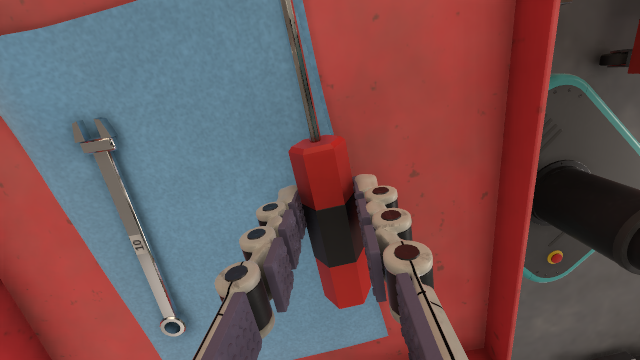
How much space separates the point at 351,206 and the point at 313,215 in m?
0.02

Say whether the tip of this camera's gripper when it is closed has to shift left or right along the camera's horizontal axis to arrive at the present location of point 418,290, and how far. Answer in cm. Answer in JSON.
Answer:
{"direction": "right", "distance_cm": 2.1}

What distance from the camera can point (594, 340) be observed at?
137.1 cm

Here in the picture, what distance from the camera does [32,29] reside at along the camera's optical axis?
0.17m

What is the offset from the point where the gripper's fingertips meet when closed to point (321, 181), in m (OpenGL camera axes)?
(-0.004, 0.017, 0.008)

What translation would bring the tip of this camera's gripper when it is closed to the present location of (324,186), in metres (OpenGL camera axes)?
(-0.002, 0.014, 0.007)

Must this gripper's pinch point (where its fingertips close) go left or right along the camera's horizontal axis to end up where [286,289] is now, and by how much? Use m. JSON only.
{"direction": "left", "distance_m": 0.017}

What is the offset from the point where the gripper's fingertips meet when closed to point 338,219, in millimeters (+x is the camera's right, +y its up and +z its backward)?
(5, -3, 1)

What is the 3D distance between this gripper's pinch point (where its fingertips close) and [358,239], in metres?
0.03

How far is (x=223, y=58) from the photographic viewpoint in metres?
0.18

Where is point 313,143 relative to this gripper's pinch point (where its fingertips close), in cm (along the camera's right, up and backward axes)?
(-0.8, 3.6, 0.6)

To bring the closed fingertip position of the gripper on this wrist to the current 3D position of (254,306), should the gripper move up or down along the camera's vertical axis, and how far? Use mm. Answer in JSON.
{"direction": "down", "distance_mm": 24}

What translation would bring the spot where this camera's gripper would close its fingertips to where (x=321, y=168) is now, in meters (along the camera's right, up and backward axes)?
(-0.004, 0.023, 0.011)

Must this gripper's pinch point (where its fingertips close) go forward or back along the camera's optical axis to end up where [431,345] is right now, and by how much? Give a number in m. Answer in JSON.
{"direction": "back", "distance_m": 0.088}

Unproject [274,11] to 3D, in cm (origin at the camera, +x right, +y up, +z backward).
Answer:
(-2.7, 10.0, -17.0)

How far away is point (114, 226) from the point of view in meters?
0.21

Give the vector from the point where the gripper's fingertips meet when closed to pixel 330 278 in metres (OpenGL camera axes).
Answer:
(0.001, -0.038, -0.014)

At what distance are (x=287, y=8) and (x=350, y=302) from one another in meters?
0.15

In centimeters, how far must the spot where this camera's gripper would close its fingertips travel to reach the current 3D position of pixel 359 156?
7.2

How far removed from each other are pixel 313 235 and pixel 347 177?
0.125 feet
